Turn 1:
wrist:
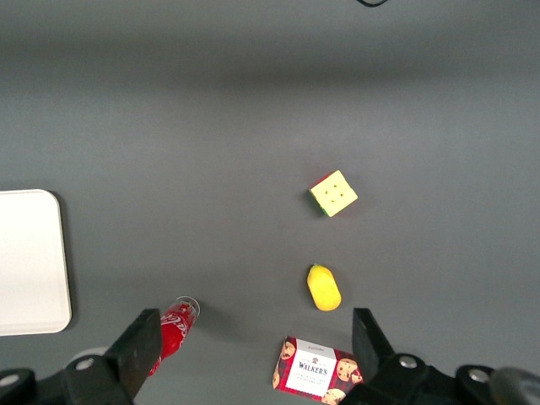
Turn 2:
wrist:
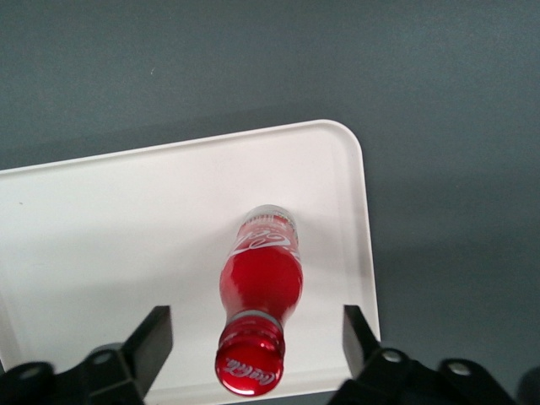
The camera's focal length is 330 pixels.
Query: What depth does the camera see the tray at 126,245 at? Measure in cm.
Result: 31.3cm from the camera.
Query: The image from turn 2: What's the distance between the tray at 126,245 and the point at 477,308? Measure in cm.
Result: I get 35.3cm.
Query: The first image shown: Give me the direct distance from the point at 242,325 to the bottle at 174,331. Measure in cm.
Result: That's roughly 15.1cm.
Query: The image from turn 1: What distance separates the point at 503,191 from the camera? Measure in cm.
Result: The point at 503,191 sits about 59.2cm away.
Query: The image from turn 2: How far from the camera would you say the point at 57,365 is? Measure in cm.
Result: The camera is 33.9cm from the point at 57,365.
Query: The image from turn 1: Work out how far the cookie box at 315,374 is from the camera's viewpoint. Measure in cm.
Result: Maybe 57.5cm.
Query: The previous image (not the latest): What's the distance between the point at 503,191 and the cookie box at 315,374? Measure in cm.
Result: Looks like 47.7cm.
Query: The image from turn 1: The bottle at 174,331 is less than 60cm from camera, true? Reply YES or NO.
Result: YES
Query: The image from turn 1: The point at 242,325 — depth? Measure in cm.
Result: Approximately 60.9cm.
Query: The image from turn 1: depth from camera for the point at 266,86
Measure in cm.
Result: Around 57.8cm.
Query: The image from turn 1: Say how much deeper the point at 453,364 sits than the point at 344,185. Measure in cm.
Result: Depth difference is 8.4cm.
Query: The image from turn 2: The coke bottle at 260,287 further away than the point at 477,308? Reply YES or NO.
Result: NO
